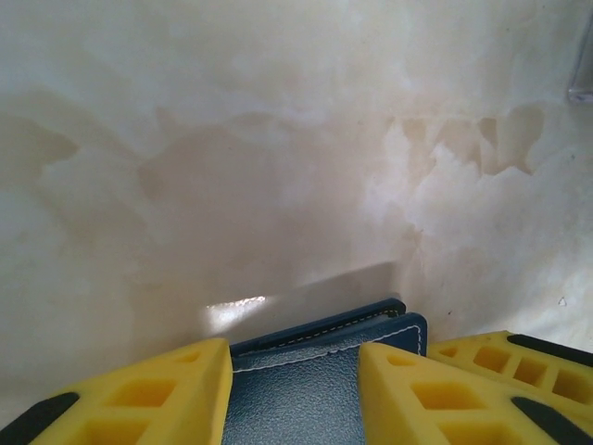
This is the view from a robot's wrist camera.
**From fingertips to the navy grained cover at x=295, y=389, what's the distance? Tell me briefly.**
Around 0.017 metres to the navy grained cover at x=295, y=389.

